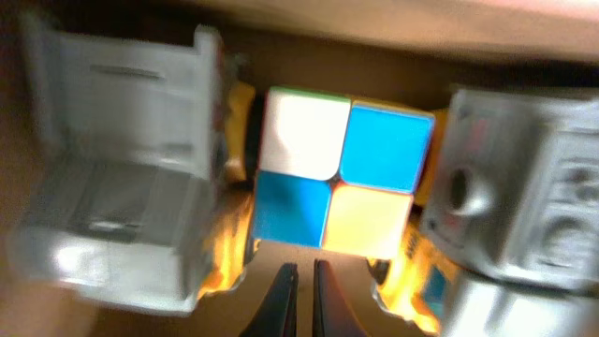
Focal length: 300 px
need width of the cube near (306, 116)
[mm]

25 millimetres

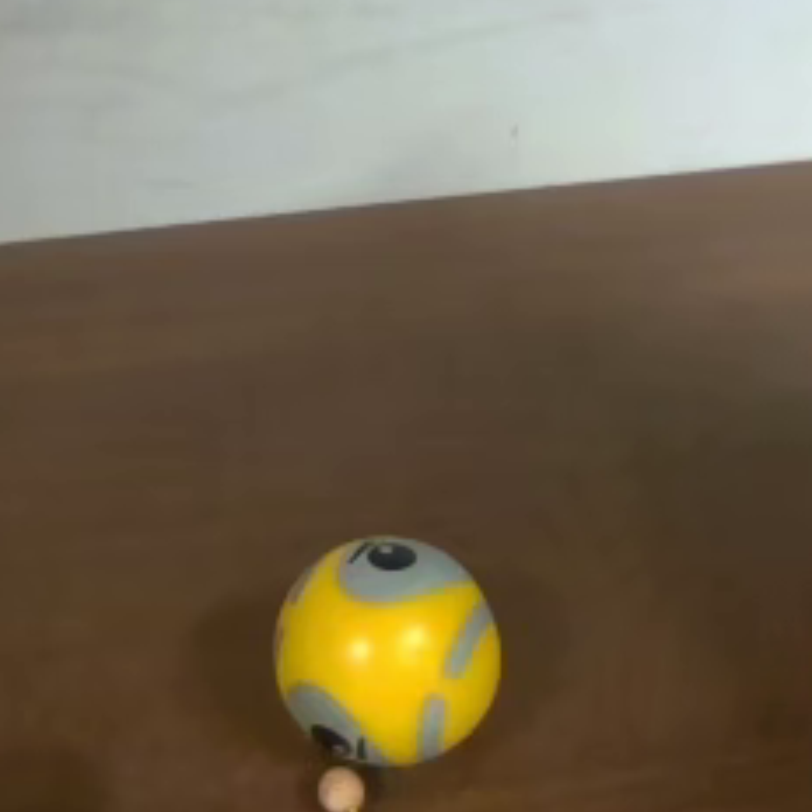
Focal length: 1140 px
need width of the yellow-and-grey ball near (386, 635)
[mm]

54 millimetres

